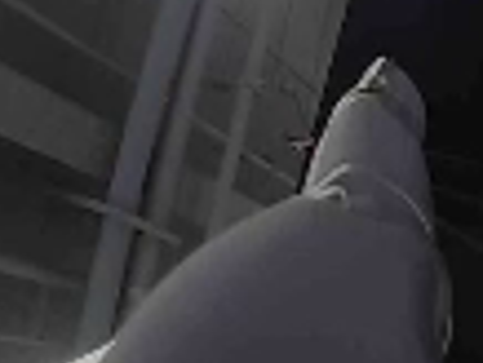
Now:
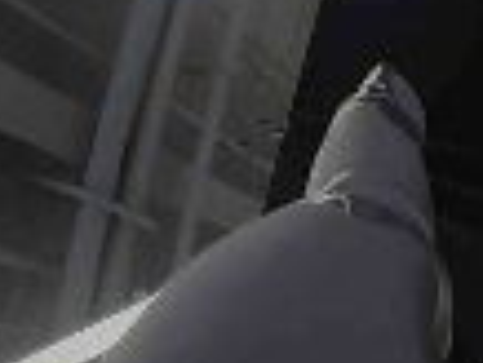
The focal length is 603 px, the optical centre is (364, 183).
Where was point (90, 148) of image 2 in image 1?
[114, 163]
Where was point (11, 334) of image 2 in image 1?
[34, 349]
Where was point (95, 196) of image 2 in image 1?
[118, 211]
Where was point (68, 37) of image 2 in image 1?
[92, 53]
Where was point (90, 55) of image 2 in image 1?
[114, 71]
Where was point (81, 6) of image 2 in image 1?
[105, 22]
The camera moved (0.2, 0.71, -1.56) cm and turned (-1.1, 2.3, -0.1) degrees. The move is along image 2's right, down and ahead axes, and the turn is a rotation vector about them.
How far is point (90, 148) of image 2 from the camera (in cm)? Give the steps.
In image 1: (114, 163)
Lens distortion: too large to triangulate
Depth ≈ 230.7 cm
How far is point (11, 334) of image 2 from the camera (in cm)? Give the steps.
In image 1: (34, 349)
Lens distortion: too large to triangulate
Depth ≈ 231.0 cm
